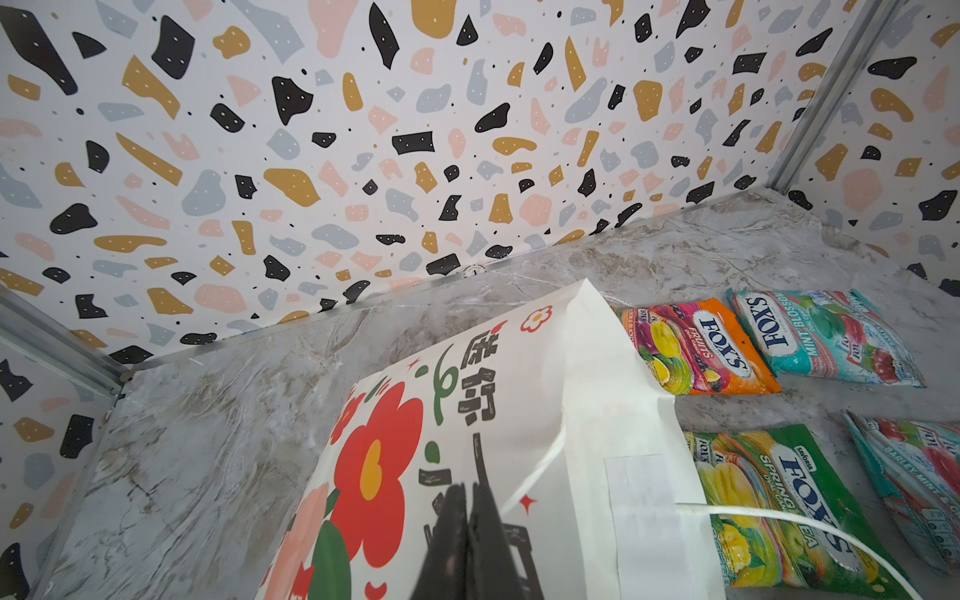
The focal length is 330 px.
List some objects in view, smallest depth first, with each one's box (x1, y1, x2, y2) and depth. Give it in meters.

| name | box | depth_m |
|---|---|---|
| green candy packet | [684, 424, 910, 598] | 0.322 |
| teal candy packet | [728, 290, 926, 388] | 0.379 |
| orange candy packet | [620, 298, 782, 395] | 0.399 |

